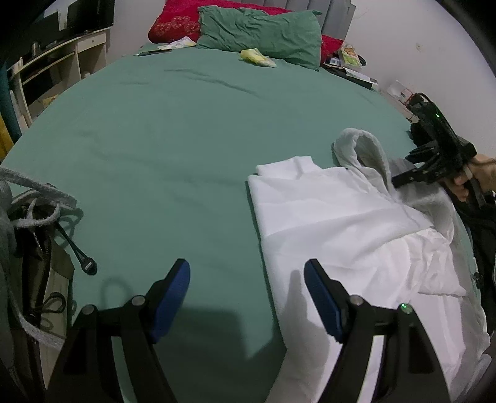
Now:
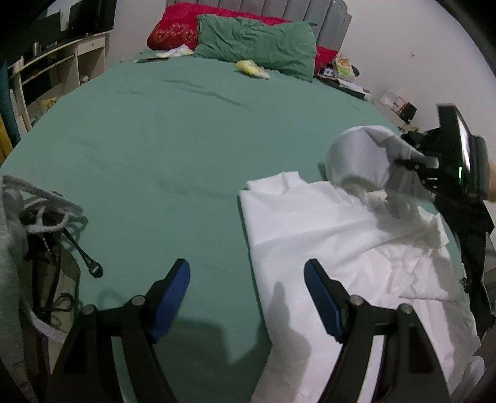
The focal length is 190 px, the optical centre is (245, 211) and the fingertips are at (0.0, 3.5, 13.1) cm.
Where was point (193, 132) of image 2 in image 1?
[198, 119]
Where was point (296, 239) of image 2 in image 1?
[311, 229]
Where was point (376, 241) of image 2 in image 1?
[396, 232]
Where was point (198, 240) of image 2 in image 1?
[203, 231]
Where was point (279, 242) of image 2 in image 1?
[293, 233]
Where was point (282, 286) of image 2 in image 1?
[298, 281]
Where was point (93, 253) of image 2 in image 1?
[88, 249]
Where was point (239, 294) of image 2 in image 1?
[249, 291]
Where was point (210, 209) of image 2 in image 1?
[216, 196]
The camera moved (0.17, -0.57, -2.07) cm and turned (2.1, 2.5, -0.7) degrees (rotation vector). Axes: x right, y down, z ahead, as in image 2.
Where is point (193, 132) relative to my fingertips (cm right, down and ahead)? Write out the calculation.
Same point in image 1: (198, 119)
Lens distortion: too large to triangulate
Depth by eye ~ 27.9 cm
Right of the camera ~ -8.3 cm
Down from the camera ~ -12.5 cm
Offset = (right, down, depth) - fingertips = (-8.3, -12.5, 27.9) - (0.0, 3.5, 13.1) = (-8.3, -16.0, 14.8) cm
Would closing now pinch that exact spot? no
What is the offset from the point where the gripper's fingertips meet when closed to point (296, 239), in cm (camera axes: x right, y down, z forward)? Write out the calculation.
Same point in image 1: (311, 229)
Lens distortion: small
With the camera's turn undone = (311, 229) rotated by (-2.1, -2.5, 0.7) degrees = (302, 237)
Disparity in x = 302 - 296 = 6 px, too small to triangulate
Depth by eye ~ 19.5 cm
Right of the camera ~ 5.4 cm
Down from the camera ~ 3.0 cm
Offset = (right, down, depth) - fingertips = (5.4, 3.0, 19.5) - (0.0, 3.5, 13.1) = (5.4, -0.5, 6.4) cm
Would closing now pinch that exact spot? no
